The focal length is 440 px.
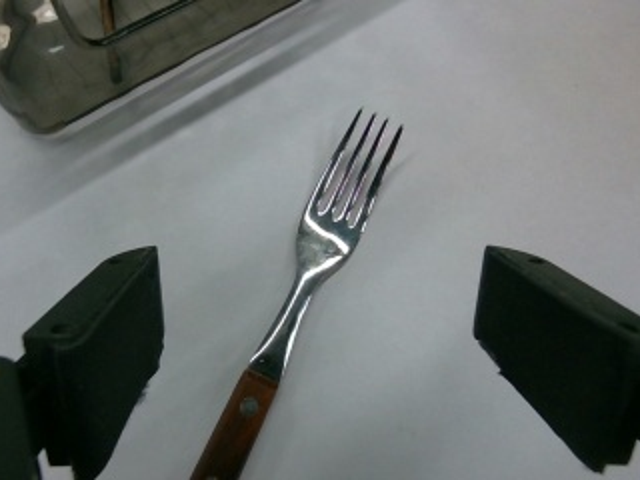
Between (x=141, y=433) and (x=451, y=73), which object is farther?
(x=451, y=73)

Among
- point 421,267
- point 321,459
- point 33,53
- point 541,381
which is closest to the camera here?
point 541,381

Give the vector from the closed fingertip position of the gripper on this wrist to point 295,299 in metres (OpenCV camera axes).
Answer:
(-0.010, 0.014, 0.047)

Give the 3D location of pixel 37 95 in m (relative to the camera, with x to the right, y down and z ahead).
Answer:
(-0.098, -0.050, 0.142)

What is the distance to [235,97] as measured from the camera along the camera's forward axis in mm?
181

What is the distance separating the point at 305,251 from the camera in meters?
0.167

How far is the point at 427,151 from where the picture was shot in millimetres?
186

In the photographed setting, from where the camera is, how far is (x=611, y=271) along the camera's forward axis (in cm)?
18.3

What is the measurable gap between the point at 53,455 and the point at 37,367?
15 mm

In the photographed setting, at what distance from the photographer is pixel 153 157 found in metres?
0.169

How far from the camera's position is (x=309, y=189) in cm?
17.4

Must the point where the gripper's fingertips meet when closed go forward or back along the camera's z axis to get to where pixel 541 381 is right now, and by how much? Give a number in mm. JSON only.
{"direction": "back", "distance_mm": 29}

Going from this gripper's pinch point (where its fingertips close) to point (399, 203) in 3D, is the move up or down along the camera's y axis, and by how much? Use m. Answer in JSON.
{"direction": "up", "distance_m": 0.023}

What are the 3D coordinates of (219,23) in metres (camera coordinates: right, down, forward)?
(-0.041, -0.087, 0.171)

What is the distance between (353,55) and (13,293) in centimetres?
16.8

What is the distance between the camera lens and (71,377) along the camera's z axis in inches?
2.38

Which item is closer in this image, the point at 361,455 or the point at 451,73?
the point at 361,455

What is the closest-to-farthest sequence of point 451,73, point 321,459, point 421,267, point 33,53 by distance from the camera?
point 33,53
point 321,459
point 421,267
point 451,73

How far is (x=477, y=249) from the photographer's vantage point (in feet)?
0.583

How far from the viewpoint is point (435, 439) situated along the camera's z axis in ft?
0.511

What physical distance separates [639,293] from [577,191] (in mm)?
47

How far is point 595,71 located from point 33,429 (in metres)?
0.248

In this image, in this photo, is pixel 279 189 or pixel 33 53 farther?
pixel 279 189

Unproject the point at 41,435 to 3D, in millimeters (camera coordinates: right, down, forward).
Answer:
(-43, 30, 63)

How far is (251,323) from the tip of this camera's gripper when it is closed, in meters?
0.055

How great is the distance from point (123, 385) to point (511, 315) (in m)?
0.077
